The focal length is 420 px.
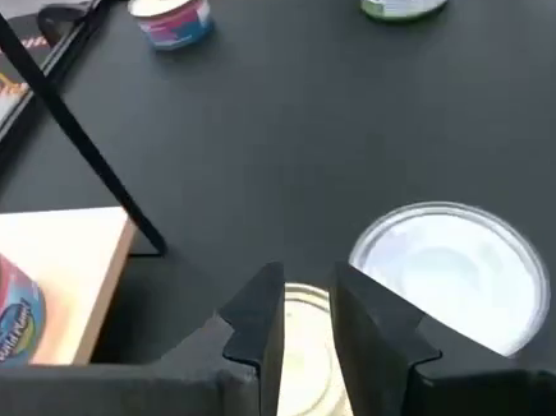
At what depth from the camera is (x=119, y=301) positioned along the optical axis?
267 mm

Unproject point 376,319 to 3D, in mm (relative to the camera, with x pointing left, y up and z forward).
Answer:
(-17, -20, 73)

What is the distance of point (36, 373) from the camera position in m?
0.035

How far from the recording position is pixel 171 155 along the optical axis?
0.346 metres

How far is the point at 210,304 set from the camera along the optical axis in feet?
0.823

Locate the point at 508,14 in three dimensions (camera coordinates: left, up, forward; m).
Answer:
(-0.197, 0.166, 0.360)

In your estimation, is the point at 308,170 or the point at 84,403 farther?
the point at 308,170

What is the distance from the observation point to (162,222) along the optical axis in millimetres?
301

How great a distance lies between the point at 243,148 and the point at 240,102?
0.197 feet

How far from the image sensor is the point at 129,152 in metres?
0.360

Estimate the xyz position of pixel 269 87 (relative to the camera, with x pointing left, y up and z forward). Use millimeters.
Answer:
(8, 108, 373)

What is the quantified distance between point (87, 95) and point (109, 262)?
28.0cm

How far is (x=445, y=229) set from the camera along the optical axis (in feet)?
0.690

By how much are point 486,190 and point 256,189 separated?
0.493ft

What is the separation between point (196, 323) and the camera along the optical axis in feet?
0.804

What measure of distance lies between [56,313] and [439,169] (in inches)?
9.65

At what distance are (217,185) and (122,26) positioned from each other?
33.5 centimetres

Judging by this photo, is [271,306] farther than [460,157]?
No

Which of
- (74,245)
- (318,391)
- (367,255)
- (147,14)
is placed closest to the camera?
(318,391)

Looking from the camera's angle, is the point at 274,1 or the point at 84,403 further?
the point at 274,1

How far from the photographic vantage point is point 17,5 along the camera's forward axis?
3.154 m

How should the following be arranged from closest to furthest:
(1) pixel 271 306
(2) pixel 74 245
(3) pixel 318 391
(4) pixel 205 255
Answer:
(1) pixel 271 306 → (3) pixel 318 391 → (2) pixel 74 245 → (4) pixel 205 255

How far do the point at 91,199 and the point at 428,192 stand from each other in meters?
0.258
